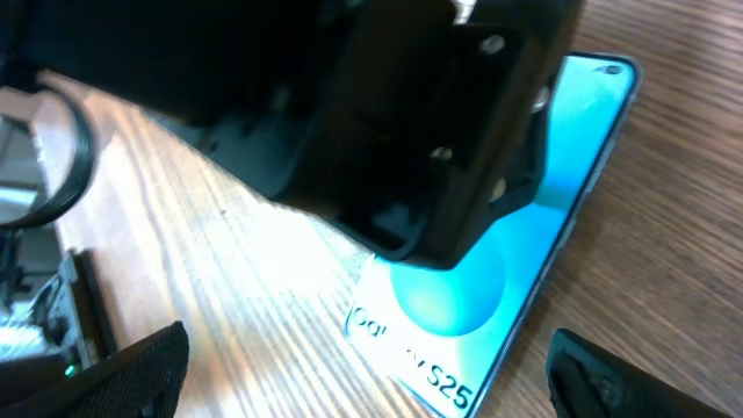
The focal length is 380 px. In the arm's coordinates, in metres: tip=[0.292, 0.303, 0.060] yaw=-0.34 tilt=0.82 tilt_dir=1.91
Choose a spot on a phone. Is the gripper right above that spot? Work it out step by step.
Phone: at (430, 336)
Where the gripper would land: (463, 321)
Gap right in the picture ≈ -0.015 m
Gap up in the picture ≈ -0.008 m
Picture right, in the arm's axes = (cos(yaw), sin(yaw)) = (cos(-0.34), sin(-0.34)) = (0.943, -0.333)
Picture up, in the arm's axes = (-sin(yaw), cos(yaw)) = (0.333, 0.943)
Move = gap right · picture right + gap up · picture up = -0.015 · (0.943, -0.333) + (-0.008) · (0.333, 0.943) = (-0.017, -0.003) m
New position = tip + move = (0.292, 0.303) + (-0.017, -0.003) = (0.275, 0.300) m
Length of the move = √((-0.017)² + (-0.003)²) = 0.017 m
Lined up (within 0.02 m)? 0.017 < 0.02, so yes
